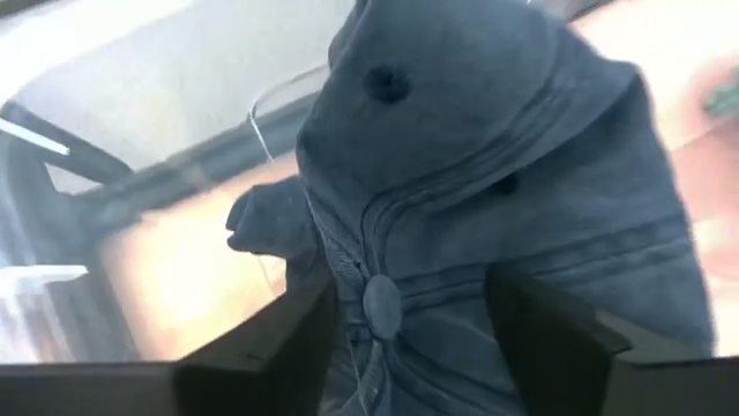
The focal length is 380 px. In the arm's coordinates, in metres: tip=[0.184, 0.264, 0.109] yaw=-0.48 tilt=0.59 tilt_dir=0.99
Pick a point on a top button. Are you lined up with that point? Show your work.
Top button: pixel (383, 303)
Spot straight below the gripper: (407, 277)
Gap right in the picture ≈ -0.006 m
Gap up in the picture ≈ -0.008 m
Picture right, in the arm's axes = (cos(yaw), sin(yaw)) = (cos(-0.48), sin(-0.48)) = (0.887, -0.462)
Picture up, in the arm's axes = (-sin(yaw), cos(yaw)) = (0.462, 0.887)
Move = gap right × picture right + gap up × picture up = -0.006 × (0.887, -0.462) + (-0.008) × (0.462, 0.887) = (-0.009, -0.004) m
Goal = tip + move = (0.184, 0.264) + (-0.009, -0.004) = (0.175, 0.260) m
Length of the move = √((-0.009)² + (-0.004)²) = 0.010 m
Lined up (within 0.02 m)? 0.010 < 0.02, so yes
